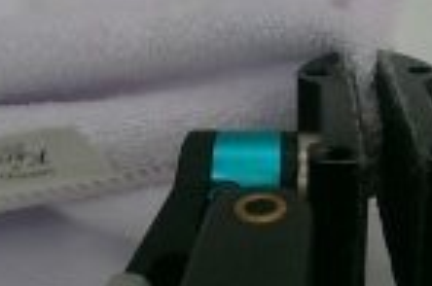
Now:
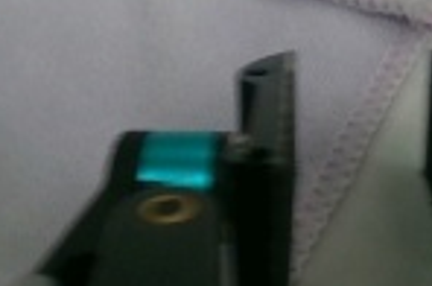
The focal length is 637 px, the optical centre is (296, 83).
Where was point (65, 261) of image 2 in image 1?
on the gripper
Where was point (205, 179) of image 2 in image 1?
on the gripper
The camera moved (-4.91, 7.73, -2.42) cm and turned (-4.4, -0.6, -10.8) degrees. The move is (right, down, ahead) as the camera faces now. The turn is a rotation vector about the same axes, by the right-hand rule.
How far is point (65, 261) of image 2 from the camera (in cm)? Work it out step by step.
In image 1: it moves with the camera, so can't triangulate
Depth by eye: about 6.4 cm
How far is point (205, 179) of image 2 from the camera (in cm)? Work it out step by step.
In image 1: it moves with the camera, so can't triangulate
Depth by eye: about 7.2 cm
